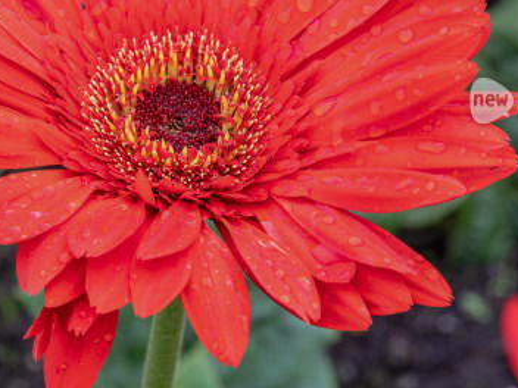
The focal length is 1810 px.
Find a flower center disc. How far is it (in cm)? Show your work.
Position in the image: (177, 109)
Opposite edges: (81, 103), (270, 116)
Size in pixels = sqrt((270 - 81)^2 + (116 - 103)^2) = 189 px
Real size: about 3.2 cm
Depth = focal length * real size / size in pixels = 1810 * 3.2 / 189 = 30.6 cm
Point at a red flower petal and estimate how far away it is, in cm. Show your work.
Position in the image: (371, 188)
Opposite edges: (274, 185), (464, 191)
Size in pixels = sqrt((464 - 274)^2 + (191 - 185)^2) = 190 px
Real size: about 2.8 cm
Depth = focal length * real size / size in pixels = 1810 * 2.8 / 190 = 26.7 cm
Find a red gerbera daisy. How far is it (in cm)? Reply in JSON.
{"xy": [194, 96], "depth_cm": 30.7}
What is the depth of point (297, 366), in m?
0.43
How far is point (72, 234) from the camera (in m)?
0.26
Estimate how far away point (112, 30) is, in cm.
30.0
